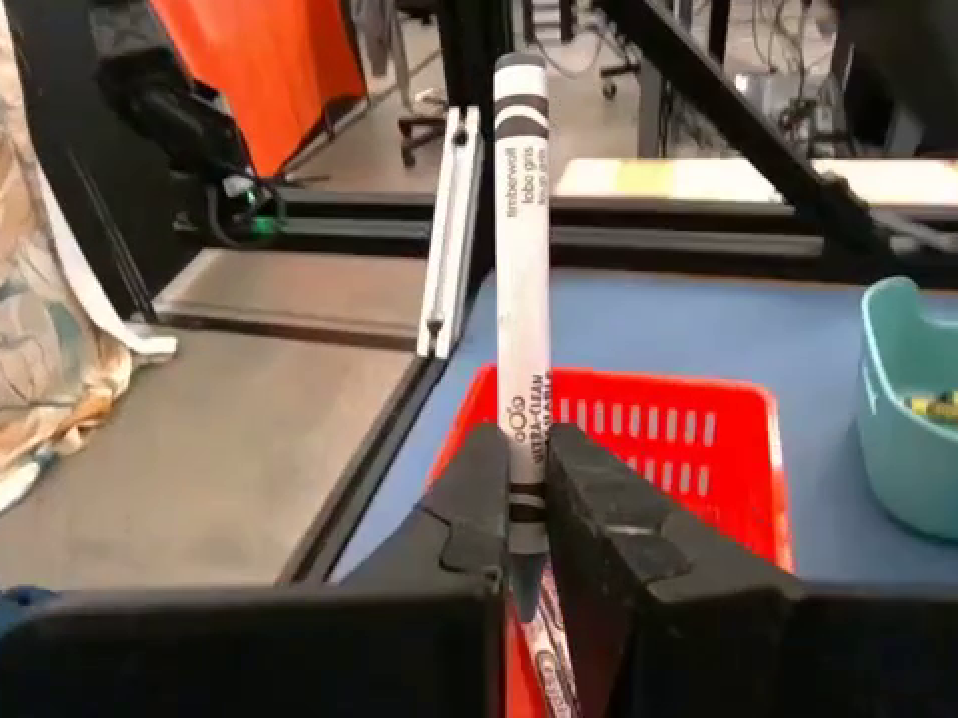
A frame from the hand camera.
[request] Sweeping sideways from the photo's centre, which direction gets you to the teal tray near column 955, row 475 before you hit the edge, right or left?
[reply] right
[request] Relative to the teal tray near column 955, row 475, is the camera's pointing error a leftward one?
[reply] yes
